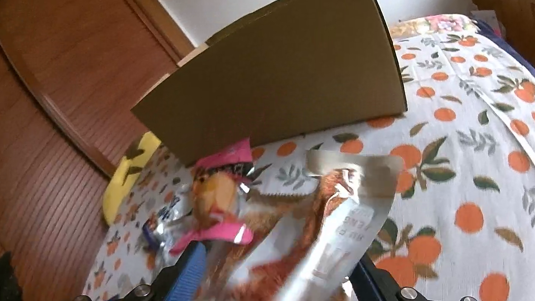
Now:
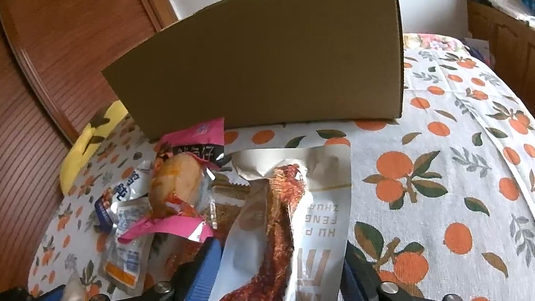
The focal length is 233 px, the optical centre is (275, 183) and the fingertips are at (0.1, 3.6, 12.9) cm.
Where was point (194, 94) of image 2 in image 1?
[219, 120]
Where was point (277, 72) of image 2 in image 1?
[286, 90]
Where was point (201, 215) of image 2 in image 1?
[241, 221]
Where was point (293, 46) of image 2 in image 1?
[295, 66]
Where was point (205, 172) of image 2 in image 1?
[239, 187]
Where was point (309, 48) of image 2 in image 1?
[309, 65]
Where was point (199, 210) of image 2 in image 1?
[239, 217]
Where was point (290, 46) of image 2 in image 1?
[292, 66]
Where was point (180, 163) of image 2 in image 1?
[217, 180]
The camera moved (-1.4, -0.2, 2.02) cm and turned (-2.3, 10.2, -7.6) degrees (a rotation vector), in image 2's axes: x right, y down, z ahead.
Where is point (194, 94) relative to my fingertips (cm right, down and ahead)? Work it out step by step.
In image 1: (219, 120)
Lens distortion: too large to triangulate
Depth by eye: about 20.4 cm
Right of the camera: about -7.8 cm
Down from the camera: about -8.6 cm
Offset = (right, down, depth) - fingertips = (-7.8, -8.6, 20.4) - (0.1, 3.6, 12.9) = (-7.9, -12.2, 7.5) cm
Between the fingers? no
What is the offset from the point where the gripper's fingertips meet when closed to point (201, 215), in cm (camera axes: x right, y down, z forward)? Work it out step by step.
In image 1: (241, 221)
Lens distortion: too large to triangulate
Depth by eye: about 13.8 cm
Right of the camera: about -4.6 cm
Down from the camera: about 2.0 cm
Offset = (right, down, depth) - fingertips = (-4.6, 2.0, 13.8) - (0.1, 3.6, 12.9) = (-4.7, -1.6, 0.9) cm
Between the fingers? maybe
